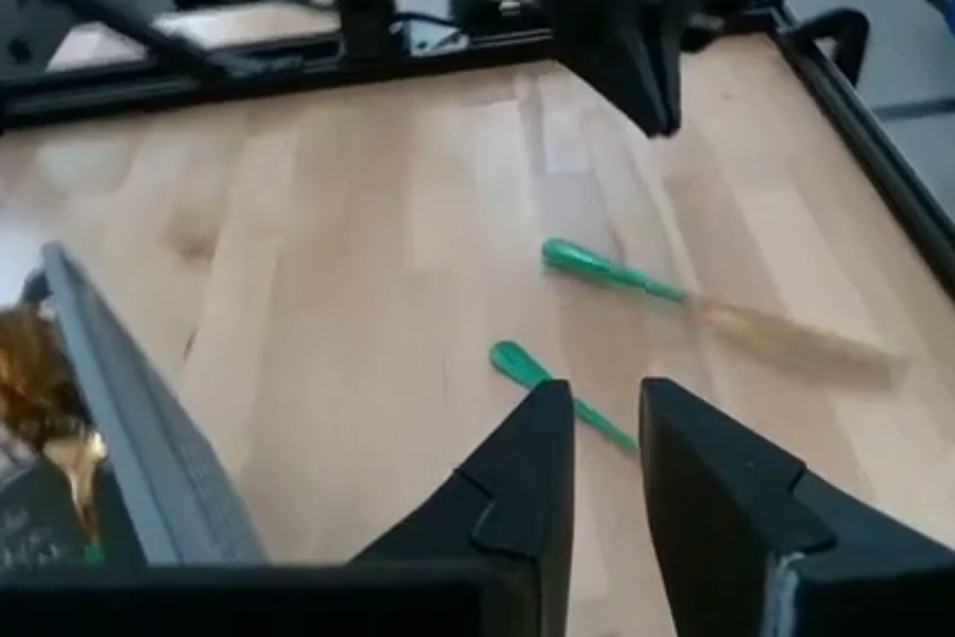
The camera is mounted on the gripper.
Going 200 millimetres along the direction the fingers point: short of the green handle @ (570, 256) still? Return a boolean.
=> True
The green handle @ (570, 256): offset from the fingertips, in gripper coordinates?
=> 13 millimetres right, 93 millimetres down, 373 millimetres forward
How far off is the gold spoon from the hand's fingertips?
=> About 216 millimetres
